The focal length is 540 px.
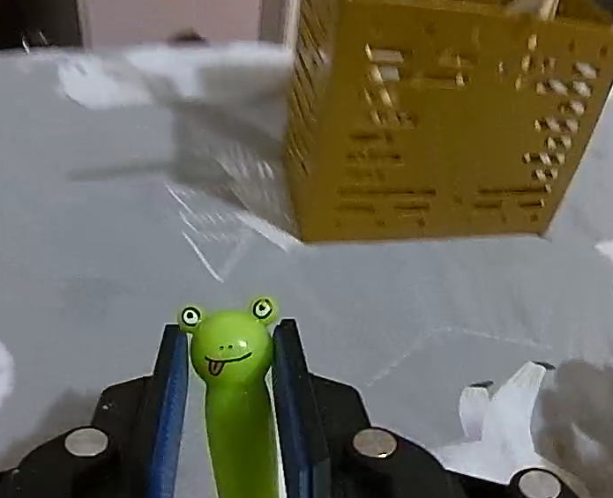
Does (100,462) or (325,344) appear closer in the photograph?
(100,462)

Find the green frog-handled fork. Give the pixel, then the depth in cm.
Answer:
[248, 493], 11.8 cm

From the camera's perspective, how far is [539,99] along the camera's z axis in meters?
0.233

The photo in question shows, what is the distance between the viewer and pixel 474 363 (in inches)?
9.28

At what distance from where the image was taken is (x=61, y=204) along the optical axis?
0.866 feet

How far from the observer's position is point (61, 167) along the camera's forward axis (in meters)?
0.283

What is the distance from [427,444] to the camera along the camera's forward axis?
206 mm

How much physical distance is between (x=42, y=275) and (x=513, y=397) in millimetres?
221

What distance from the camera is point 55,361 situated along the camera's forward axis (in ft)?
0.674

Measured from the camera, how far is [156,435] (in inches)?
3.17

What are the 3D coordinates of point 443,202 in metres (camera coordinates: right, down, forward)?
(0.070, -0.023, 0.271)

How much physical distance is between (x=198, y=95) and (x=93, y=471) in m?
0.306

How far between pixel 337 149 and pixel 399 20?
2.55 inches

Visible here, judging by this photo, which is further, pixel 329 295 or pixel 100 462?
pixel 329 295

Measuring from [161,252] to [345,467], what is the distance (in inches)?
7.61

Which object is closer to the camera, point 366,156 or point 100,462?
point 100,462

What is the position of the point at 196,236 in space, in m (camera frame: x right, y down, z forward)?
(-0.054, -0.006, 0.264)

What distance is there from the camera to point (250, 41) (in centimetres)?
141.6
